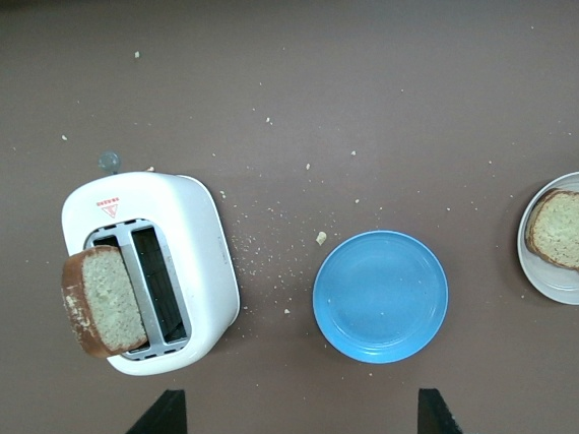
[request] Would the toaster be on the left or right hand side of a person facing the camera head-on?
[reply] right
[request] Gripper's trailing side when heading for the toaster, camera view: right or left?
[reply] right
